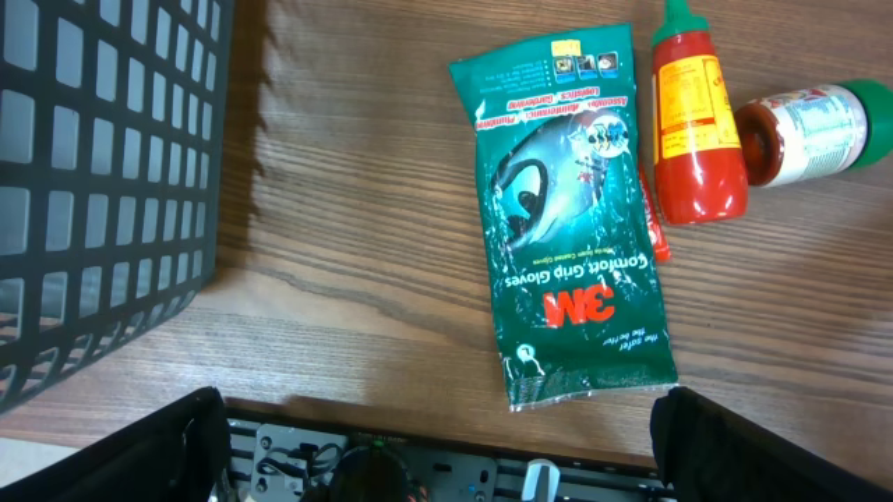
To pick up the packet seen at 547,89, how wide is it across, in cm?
12.5 centimetres
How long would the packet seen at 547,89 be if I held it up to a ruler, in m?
0.283 metres
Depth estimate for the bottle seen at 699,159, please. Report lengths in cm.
32.1 centimetres
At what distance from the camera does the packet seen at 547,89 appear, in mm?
339 millimetres
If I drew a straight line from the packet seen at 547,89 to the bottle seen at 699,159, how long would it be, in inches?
4.7 inches
